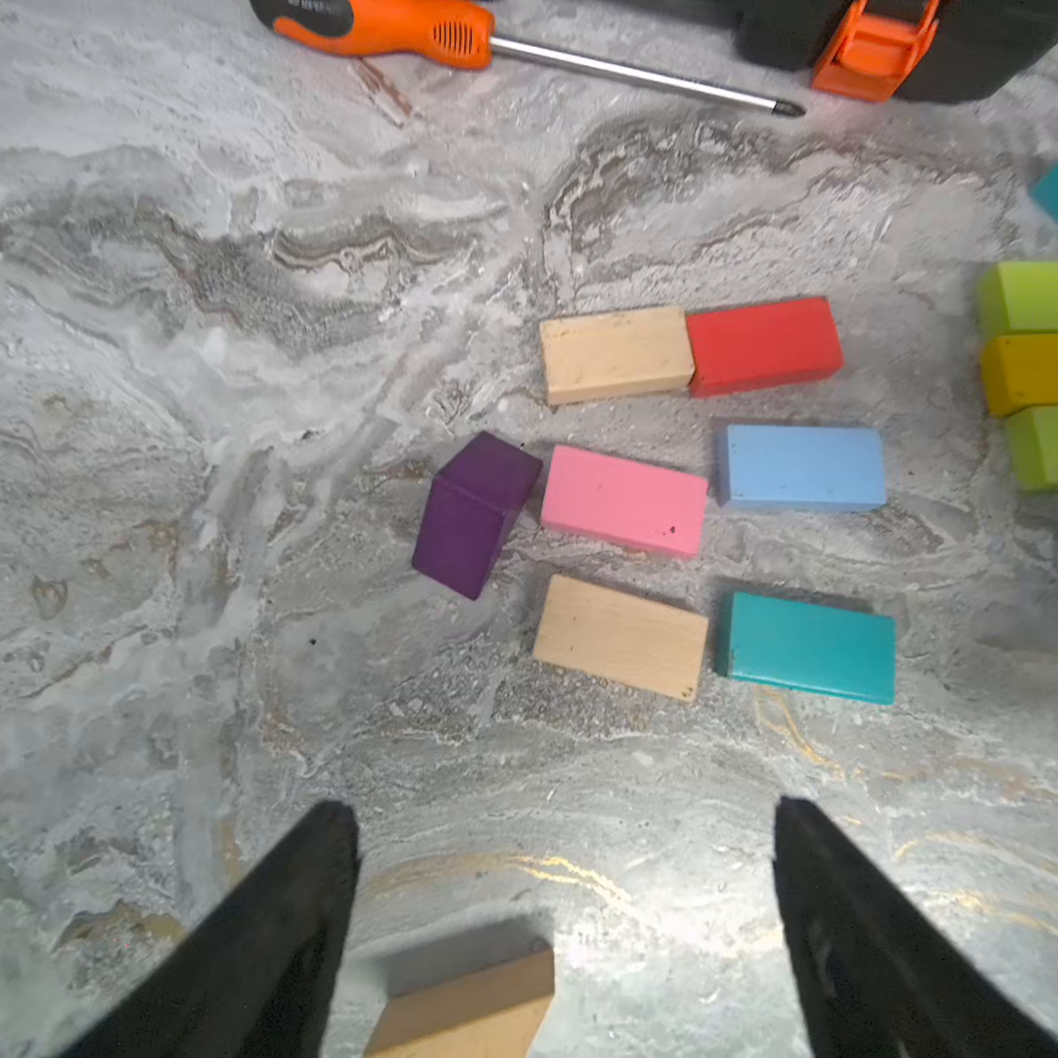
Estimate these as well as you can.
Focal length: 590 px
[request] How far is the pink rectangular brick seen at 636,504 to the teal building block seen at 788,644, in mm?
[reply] It's about 72 mm.
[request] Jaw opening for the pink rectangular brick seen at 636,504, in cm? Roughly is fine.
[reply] About 3 cm.
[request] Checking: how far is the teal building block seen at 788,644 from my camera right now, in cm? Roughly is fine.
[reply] Roughly 21 cm from the viewpoint.
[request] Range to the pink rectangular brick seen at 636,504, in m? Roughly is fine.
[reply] Close to 0.22 m.
